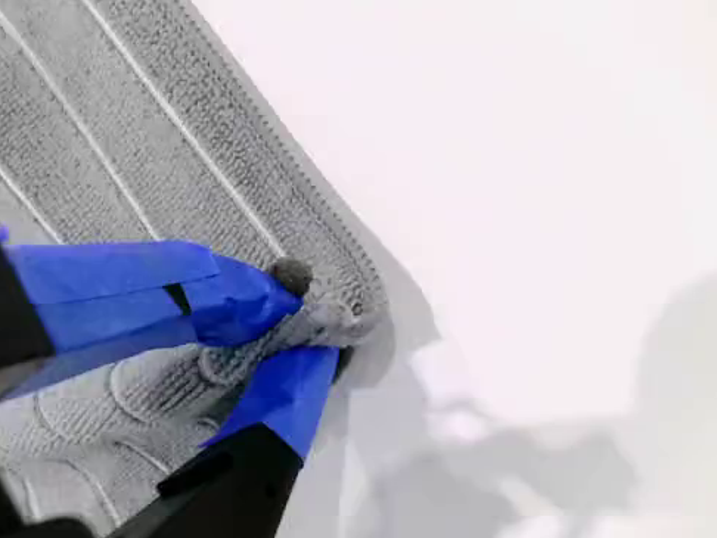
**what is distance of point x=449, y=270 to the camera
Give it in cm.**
16.7

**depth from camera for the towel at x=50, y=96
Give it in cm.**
17.6

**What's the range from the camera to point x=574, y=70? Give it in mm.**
162

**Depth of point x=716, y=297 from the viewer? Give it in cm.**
15.7

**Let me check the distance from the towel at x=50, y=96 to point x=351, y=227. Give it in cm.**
8.6

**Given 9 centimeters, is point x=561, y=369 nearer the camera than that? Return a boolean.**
False

